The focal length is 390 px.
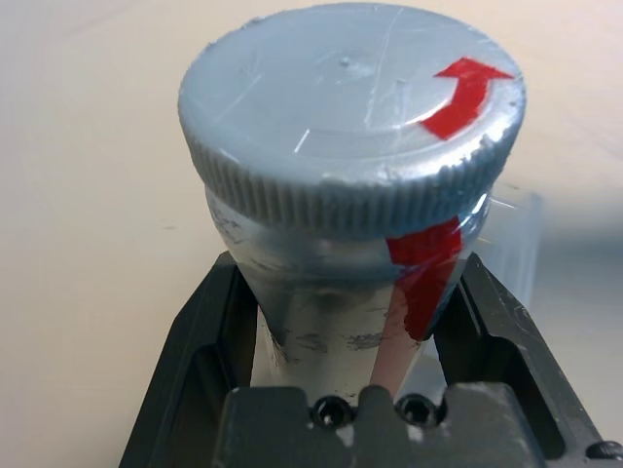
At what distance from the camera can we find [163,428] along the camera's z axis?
6.5cm

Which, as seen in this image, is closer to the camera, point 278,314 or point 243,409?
point 243,409

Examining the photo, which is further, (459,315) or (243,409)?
(459,315)

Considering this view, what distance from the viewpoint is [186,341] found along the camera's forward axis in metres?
0.078

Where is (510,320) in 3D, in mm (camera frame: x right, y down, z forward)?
(40, 17, 78)

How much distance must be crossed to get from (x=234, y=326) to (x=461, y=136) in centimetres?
6.1

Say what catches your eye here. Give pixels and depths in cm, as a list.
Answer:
- bottle (351, 185): 5.1 cm

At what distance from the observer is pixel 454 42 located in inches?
2.67

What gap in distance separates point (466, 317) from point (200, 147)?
0.208 feet

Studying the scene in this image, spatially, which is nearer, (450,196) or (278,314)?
(450,196)

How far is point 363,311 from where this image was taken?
74mm

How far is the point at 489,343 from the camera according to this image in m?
0.076

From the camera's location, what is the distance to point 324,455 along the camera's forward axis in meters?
0.053

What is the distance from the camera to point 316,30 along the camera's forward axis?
0.236 ft

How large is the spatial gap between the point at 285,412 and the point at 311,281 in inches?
0.85

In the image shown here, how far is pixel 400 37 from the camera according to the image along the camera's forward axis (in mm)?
69

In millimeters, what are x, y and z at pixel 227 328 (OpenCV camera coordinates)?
(-18, 20, 82)
